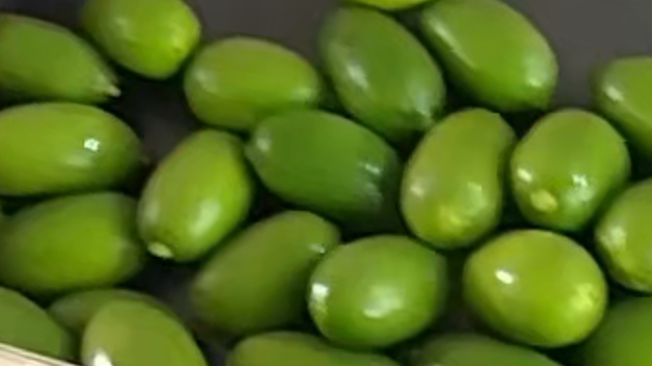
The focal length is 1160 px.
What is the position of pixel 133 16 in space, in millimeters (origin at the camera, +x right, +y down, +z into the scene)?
(-83, -72, 500)

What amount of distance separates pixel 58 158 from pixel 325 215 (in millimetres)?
116

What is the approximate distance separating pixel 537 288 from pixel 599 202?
41mm

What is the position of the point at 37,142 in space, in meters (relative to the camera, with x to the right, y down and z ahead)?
(-0.119, -0.017, 0.482)

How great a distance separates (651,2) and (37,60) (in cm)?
26.8

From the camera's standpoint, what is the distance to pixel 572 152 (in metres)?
0.439

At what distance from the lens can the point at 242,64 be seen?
48.6 cm

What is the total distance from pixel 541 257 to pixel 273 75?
141mm

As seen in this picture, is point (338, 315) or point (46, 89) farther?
point (46, 89)

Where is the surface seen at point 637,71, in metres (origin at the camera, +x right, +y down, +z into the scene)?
(0.124, -0.044, 0.456)

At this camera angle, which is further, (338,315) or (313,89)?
(313,89)

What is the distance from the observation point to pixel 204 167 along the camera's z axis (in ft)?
1.506

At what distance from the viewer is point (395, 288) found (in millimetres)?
430

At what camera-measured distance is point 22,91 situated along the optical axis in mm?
503

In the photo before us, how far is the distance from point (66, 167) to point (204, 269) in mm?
78

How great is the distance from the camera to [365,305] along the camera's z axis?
425mm

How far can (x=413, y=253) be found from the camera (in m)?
0.435

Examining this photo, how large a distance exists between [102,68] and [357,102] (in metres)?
0.119

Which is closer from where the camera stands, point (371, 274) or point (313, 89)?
point (371, 274)

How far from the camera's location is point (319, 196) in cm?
46.0

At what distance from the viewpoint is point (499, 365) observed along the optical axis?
1.396 ft
